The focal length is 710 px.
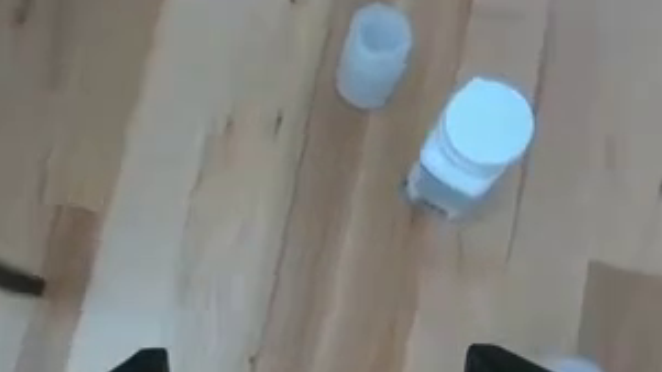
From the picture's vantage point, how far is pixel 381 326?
384mm

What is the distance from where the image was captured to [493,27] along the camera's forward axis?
434 millimetres

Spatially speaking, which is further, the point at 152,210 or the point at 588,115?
the point at 588,115

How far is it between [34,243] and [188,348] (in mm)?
105

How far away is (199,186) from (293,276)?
0.240ft

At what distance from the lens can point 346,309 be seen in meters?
0.39

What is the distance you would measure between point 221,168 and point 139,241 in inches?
2.40

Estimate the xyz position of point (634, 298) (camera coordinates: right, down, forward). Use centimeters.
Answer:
(16.2, 6.1, 39.9)

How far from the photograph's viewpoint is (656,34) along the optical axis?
1.447 ft

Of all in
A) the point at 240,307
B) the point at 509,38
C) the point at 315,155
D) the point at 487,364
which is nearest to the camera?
the point at 487,364

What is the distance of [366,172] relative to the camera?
0.41 m

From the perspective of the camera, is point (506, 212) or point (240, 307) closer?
point (240, 307)

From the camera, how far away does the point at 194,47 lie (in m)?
0.42

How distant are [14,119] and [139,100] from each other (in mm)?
73

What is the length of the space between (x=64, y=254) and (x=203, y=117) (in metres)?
0.11

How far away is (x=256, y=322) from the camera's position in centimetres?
37.9

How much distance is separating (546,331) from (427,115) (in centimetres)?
13.5

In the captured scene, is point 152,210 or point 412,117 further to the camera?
point 412,117

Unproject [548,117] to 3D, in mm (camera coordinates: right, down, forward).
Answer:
(121, -37, 423)

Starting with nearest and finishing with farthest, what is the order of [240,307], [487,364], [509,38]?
[487,364]
[240,307]
[509,38]

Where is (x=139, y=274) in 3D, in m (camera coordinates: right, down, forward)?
(-0.105, 0.048, 0.381)

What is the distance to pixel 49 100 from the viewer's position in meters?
0.40

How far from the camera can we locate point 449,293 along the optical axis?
392mm
